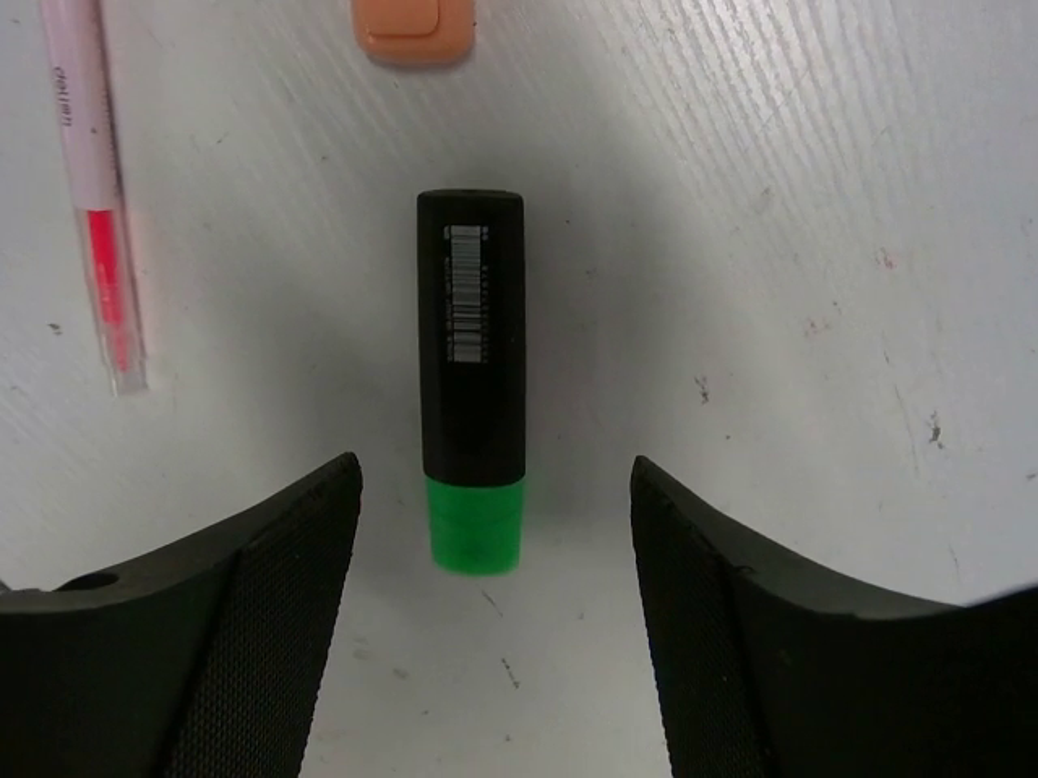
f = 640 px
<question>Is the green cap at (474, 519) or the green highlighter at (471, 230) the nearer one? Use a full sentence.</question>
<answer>The green cap at (474, 519) and the green highlighter at (471, 230) differ in depth, and the closer of them is the green highlighter.</answer>
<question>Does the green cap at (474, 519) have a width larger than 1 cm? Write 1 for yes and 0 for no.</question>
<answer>1</answer>
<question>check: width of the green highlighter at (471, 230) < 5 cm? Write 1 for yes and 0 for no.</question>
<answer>1</answer>
